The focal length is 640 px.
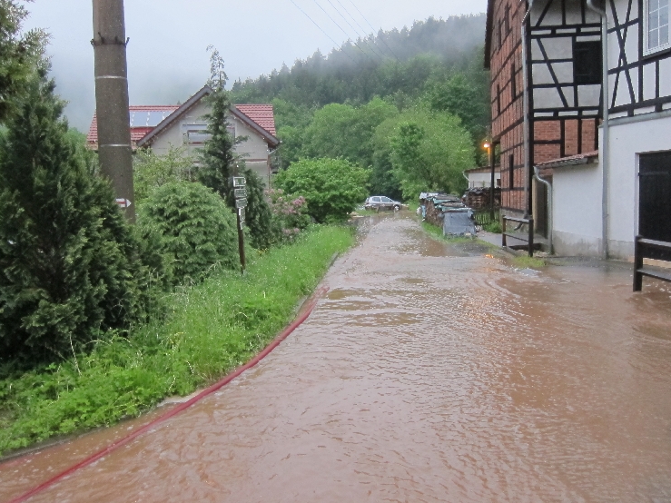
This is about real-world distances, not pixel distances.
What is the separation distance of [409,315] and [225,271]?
132 inches

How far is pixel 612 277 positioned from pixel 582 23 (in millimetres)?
11047

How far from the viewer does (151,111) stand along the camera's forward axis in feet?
125

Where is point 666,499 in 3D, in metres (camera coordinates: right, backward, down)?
(2.12, -4.12, 1.60)

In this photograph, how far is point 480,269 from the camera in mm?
15545

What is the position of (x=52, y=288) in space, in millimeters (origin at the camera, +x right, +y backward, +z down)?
(-2865, -6520, 372)

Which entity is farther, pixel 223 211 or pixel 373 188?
pixel 373 188

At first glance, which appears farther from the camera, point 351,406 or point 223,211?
point 223,211

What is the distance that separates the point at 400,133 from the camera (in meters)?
53.3

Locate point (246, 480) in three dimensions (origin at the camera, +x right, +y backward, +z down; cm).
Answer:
(-63, -458, 163)

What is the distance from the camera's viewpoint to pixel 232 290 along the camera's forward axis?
9765mm

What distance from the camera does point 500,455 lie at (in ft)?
16.1

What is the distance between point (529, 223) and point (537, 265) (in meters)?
2.02

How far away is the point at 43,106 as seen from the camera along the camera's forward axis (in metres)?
6.69

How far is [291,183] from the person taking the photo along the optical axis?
3083 centimetres

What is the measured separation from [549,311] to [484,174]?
119ft

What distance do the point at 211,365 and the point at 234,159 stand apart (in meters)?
11.9

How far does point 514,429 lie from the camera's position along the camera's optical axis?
5421 millimetres

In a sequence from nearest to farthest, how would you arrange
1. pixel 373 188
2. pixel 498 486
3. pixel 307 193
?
pixel 498 486
pixel 307 193
pixel 373 188

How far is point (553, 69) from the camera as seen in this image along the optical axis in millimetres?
21044

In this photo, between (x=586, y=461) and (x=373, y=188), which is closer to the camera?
(x=586, y=461)

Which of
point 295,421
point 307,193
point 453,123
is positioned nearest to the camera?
point 295,421

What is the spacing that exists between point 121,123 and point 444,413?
504cm
